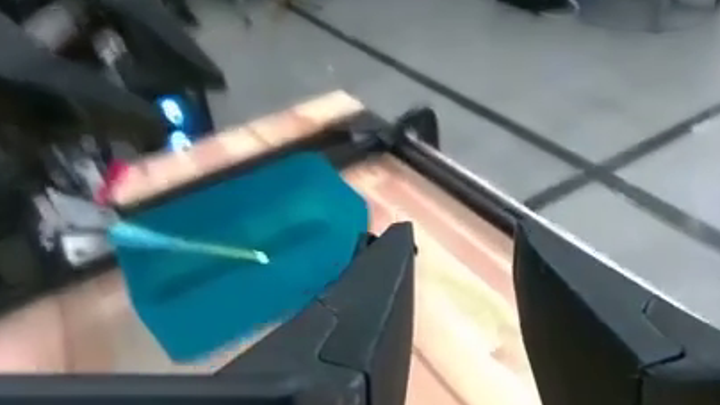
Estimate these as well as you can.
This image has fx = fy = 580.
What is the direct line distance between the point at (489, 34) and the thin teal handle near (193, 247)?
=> around 9.8 feet
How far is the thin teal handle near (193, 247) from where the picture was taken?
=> around 1.7 feet
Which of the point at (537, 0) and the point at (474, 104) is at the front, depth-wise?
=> the point at (474, 104)
